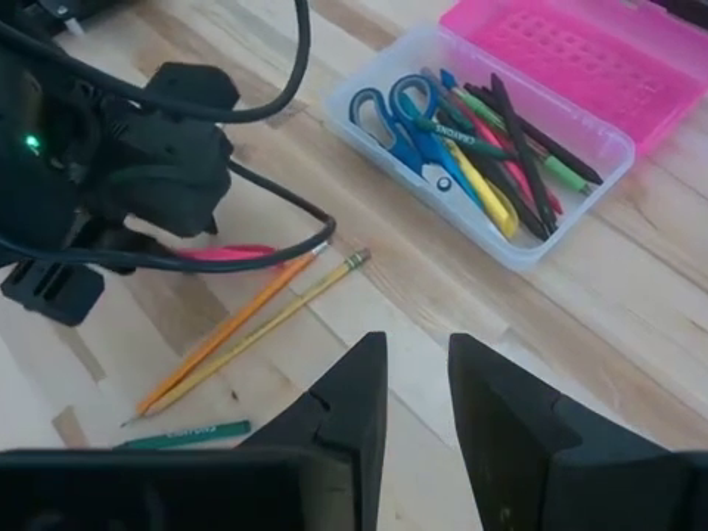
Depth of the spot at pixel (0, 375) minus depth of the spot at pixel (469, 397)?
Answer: It's 10.2 in farther away.
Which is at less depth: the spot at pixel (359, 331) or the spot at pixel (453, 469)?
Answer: Closer: the spot at pixel (453, 469)
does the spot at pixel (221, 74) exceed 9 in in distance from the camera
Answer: yes
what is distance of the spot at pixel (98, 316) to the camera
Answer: 14.2 in.
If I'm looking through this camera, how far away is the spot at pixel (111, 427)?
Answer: 12.6 in.
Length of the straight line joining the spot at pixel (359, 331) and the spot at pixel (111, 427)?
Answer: Estimated: 7.0 in.
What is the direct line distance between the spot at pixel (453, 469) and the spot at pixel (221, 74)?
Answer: Around 11.5 in.
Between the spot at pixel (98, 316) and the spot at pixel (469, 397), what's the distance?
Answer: Estimated: 13.6 in.
